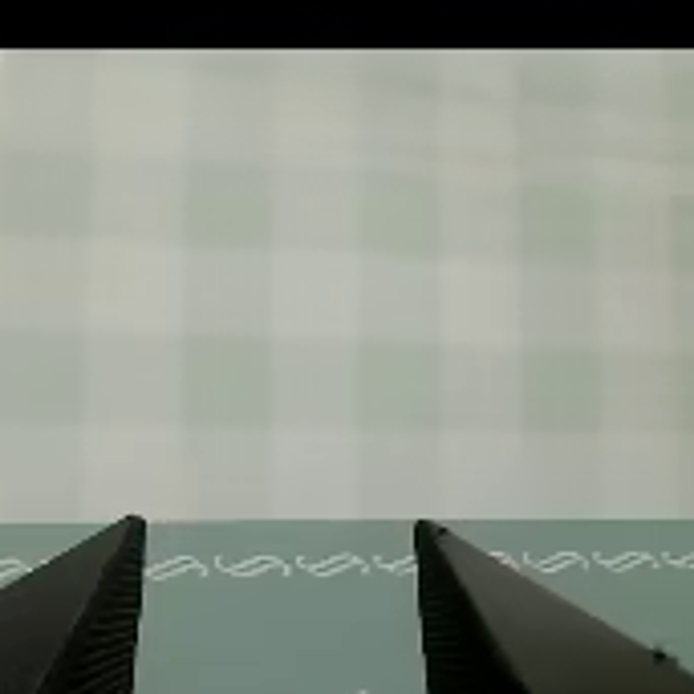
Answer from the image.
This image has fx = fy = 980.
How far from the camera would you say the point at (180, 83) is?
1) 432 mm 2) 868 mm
1

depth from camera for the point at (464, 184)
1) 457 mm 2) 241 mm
1

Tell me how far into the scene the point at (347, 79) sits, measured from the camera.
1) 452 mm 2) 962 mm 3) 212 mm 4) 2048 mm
1

